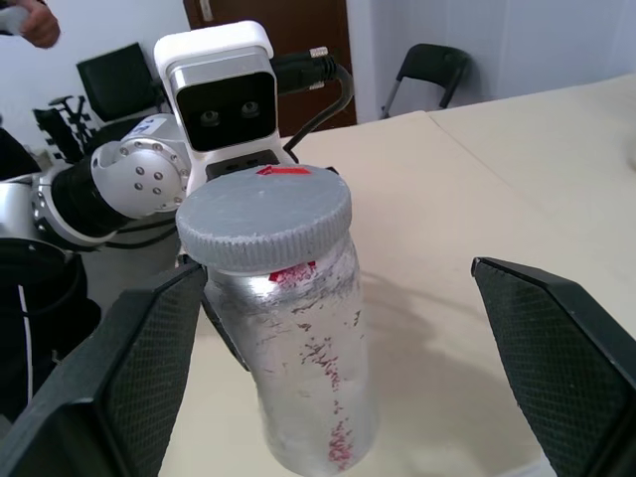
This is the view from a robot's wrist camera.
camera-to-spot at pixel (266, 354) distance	10.6 cm
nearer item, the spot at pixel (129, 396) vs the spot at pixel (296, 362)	the spot at pixel (129, 396)
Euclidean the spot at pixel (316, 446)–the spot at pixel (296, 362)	3.7 cm
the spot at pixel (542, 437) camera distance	7.4 cm
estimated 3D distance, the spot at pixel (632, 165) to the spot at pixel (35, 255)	56.5 cm
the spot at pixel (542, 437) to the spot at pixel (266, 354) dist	6.5 cm
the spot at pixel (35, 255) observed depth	26.0 cm
